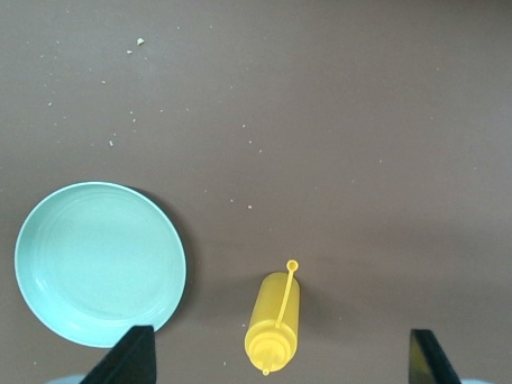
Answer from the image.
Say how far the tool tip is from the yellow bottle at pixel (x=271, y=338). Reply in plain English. The gap between the jaw tips and the yellow bottle at pixel (x=271, y=338) is about 23.3 cm.
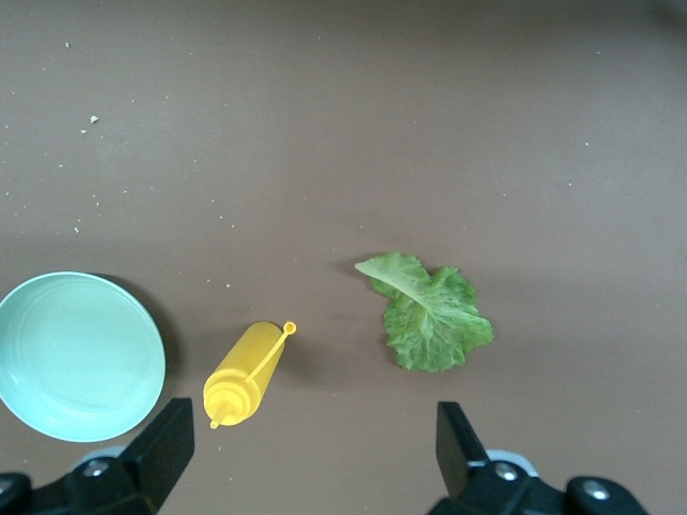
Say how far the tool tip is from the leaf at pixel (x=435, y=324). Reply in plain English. The gap between the jaw tips and the leaf at pixel (x=435, y=324) is about 31.2 cm.
